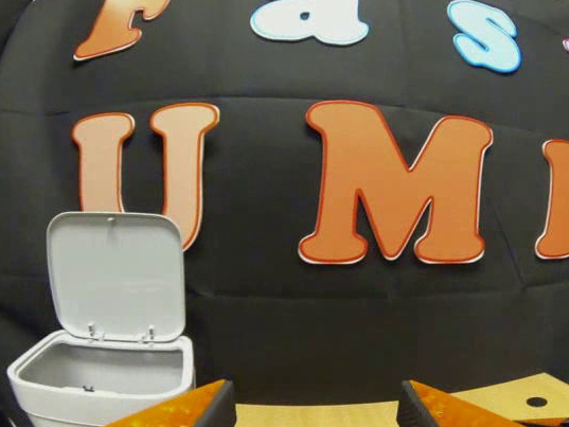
Tell me how far into the scene the point at (217,91) sits, measured from the camera. In cm, please. Tell me briefly.
About 60.1 cm.

Is the gap between the camera and the point at (366,190) smaller than 90 cm?
yes

Measure the point at (297,29) to the point at (367,105), straight line. In cm, please. Tell me briefly.
Around 24.1 cm, point to point.

Depth-wise, the point at (197,216) or the point at (91,362): which comes first? Tell me briefly.
the point at (91,362)

From where this photo was taken, how far away is the point at (297,29)? In cm, please. Tell me briefly.
Close to 59.8 cm.

Estimate depth: the point at (367,105). In cm, please. Tell me briefly.
About 58.0 cm.

